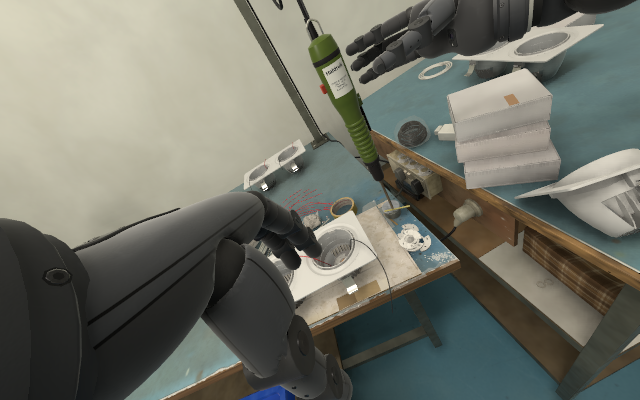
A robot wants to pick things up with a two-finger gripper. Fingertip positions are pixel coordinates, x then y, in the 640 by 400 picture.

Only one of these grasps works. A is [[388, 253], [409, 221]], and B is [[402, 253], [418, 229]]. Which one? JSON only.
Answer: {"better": "B", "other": "slips"}

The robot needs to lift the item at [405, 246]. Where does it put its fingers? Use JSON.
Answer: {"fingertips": [[394, 246], [427, 235]]}

